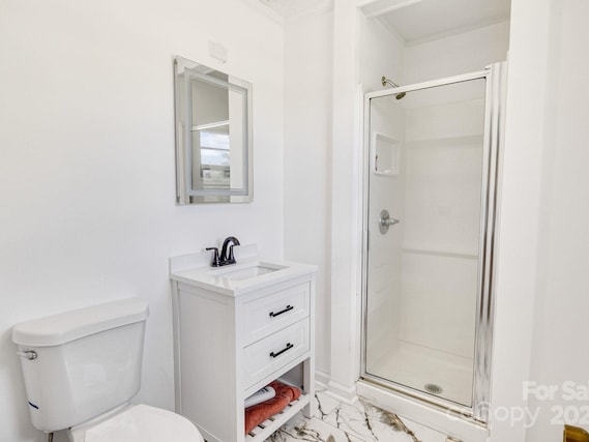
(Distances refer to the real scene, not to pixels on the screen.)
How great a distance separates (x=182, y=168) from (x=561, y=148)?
5.69 feet

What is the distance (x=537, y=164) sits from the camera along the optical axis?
141 centimetres

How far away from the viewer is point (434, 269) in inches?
92.2

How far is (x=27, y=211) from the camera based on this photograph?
122 centimetres

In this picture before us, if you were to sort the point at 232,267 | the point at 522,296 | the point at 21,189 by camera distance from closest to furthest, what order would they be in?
the point at 21,189 < the point at 522,296 < the point at 232,267

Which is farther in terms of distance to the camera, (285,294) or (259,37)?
(259,37)

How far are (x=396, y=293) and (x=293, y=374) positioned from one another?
0.93 metres

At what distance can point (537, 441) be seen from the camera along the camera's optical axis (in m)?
1.50

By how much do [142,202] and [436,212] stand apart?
5.98ft

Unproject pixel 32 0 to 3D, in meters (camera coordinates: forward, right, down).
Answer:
(1.21, -0.95, -0.80)

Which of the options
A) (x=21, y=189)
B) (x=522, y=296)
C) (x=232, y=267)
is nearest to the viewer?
(x=21, y=189)

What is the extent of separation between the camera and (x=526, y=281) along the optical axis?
146cm

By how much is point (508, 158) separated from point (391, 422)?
4.94 ft

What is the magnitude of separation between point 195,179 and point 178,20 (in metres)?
0.79

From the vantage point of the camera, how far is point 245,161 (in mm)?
2007

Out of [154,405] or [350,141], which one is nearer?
[154,405]

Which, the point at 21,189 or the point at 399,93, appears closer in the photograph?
the point at 21,189

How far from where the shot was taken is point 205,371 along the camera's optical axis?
1549 mm

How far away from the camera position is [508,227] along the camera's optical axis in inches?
58.5

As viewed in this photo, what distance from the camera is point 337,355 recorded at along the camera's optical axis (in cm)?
208

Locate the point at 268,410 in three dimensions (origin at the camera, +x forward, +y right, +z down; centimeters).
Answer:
(165, -13, 95)

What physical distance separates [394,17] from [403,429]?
8.16 ft

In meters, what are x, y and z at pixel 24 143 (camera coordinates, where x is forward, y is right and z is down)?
(1.20, -0.98, -0.28)
